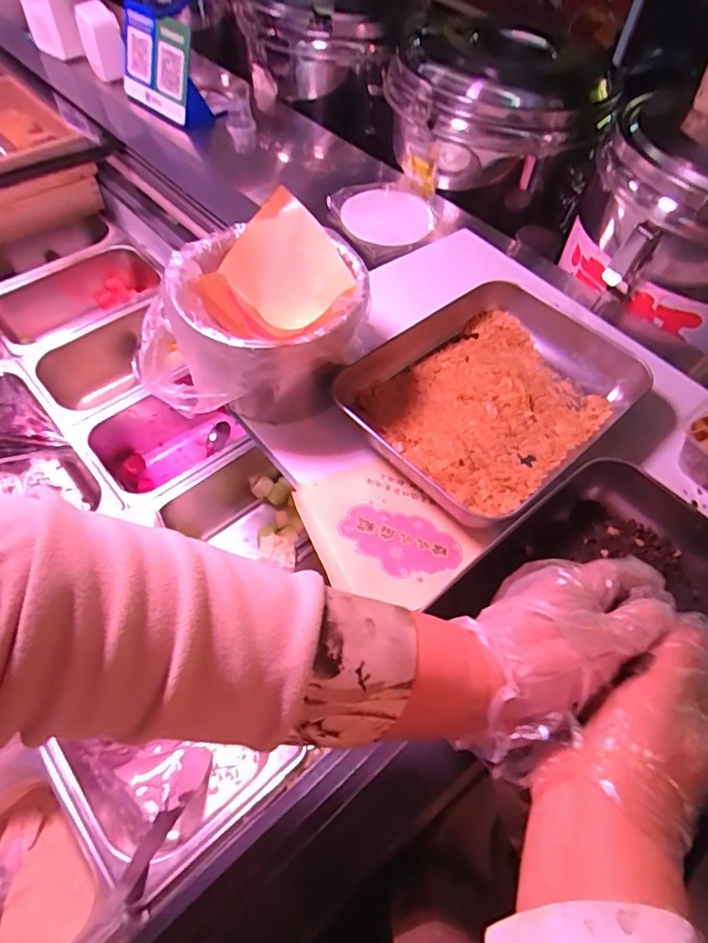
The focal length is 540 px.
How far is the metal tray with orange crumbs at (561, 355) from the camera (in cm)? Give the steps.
Edges: (407, 480), (571, 318)
Actual size: about 21.8 cm
Size in the image = sqrt((571 - 407)^2 + (480 - 318)^2) = 231 px
Depth = focal length * actual size / size in the image = 540 * 21.8 / 231 = 51.0 cm
